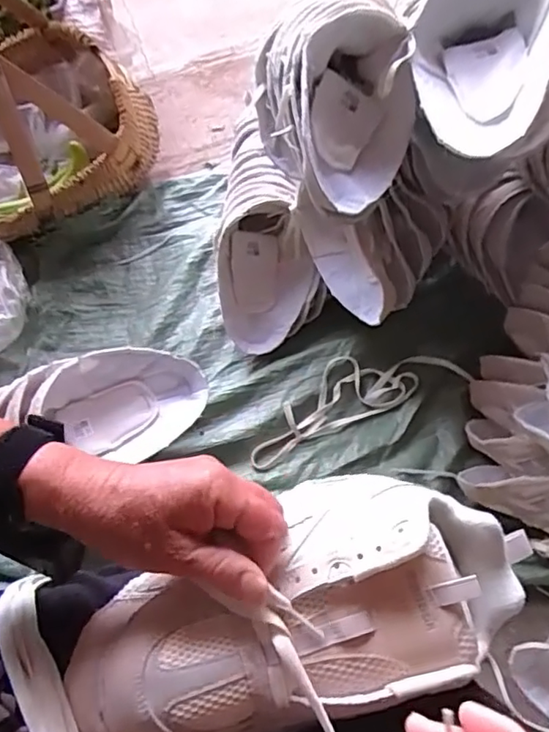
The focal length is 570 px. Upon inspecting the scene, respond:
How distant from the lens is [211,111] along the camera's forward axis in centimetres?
126.2

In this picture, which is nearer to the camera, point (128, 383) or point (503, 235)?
point (128, 383)

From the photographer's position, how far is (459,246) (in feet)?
3.06

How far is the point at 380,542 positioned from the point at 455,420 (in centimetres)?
56.7

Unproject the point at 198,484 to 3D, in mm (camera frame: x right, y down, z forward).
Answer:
(-40, 63, 296)

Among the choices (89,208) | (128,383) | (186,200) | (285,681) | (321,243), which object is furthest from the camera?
(186,200)

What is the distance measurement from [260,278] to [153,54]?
87.7cm

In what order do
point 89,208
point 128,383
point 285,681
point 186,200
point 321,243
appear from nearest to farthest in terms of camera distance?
point 285,681 < point 128,383 < point 321,243 < point 89,208 < point 186,200

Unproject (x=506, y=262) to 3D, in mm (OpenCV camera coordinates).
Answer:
(345, -152, 893)

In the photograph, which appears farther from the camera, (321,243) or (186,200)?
(186,200)

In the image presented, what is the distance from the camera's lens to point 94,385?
2.489 ft

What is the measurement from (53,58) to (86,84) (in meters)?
0.07

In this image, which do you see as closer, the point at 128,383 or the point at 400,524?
the point at 400,524

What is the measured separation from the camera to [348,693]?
289mm

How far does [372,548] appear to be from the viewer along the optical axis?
303 mm

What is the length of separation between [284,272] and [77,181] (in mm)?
355

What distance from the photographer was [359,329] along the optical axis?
90.8 cm

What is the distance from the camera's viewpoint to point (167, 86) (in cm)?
130.4

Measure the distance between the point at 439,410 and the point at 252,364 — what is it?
285 mm

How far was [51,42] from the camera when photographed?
3.400 feet

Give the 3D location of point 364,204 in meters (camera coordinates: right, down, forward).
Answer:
(0.096, -0.173, 0.644)

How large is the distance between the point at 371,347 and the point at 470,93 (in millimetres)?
364

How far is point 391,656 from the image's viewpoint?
11.42 inches
